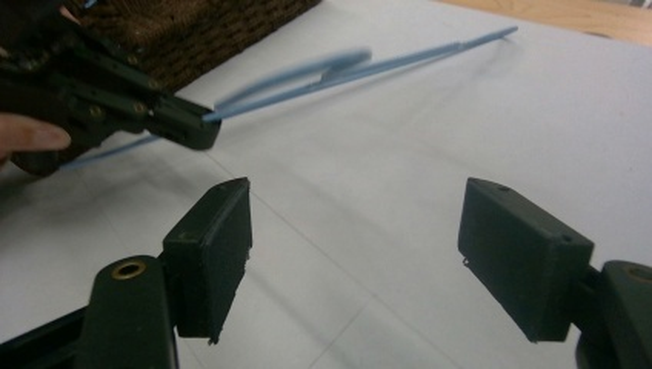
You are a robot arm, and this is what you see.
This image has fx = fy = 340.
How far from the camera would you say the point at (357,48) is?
approx. 13.5 inches

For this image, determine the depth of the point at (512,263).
approx. 3.0 inches

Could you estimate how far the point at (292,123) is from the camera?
approx. 11.5 inches

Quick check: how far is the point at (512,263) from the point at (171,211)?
approx. 9.5 inches

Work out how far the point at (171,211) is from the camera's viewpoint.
approx. 10.1 inches

